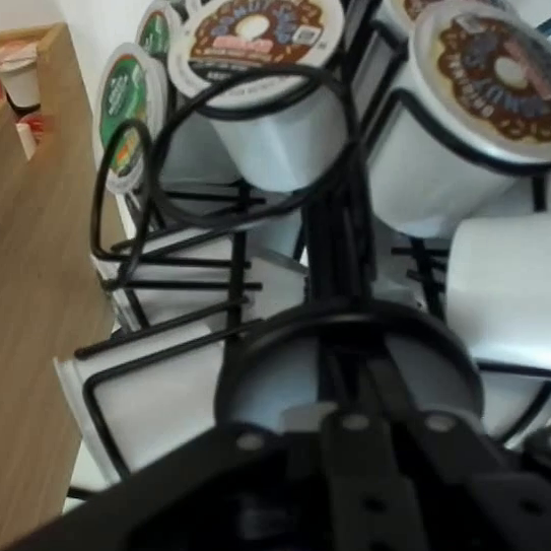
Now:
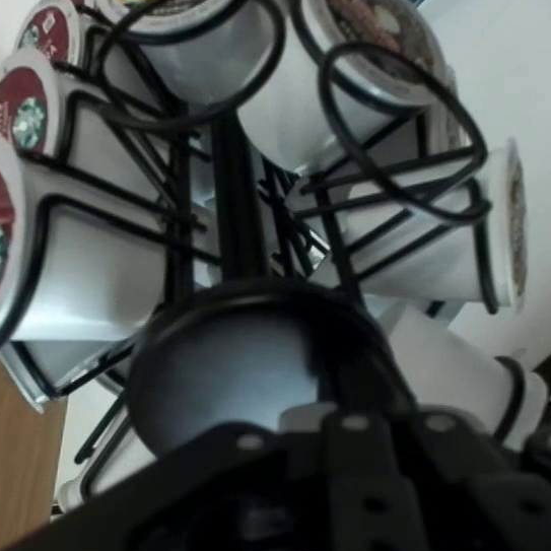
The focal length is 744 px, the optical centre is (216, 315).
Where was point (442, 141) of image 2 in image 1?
out of view
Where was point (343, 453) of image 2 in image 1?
on the gripper
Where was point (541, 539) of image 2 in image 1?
on the gripper
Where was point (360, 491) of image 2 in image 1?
on the gripper
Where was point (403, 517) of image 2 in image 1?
on the gripper
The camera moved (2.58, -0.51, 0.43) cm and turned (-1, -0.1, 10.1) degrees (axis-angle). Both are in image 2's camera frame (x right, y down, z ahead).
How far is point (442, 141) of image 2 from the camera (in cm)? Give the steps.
Match in image 1: out of view, so can't triangulate
Estimated depth ≈ 20.3 cm
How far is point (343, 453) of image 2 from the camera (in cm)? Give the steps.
Match in image 1: it moves with the camera, so can't triangulate
Estimated depth ≈ 11.6 cm
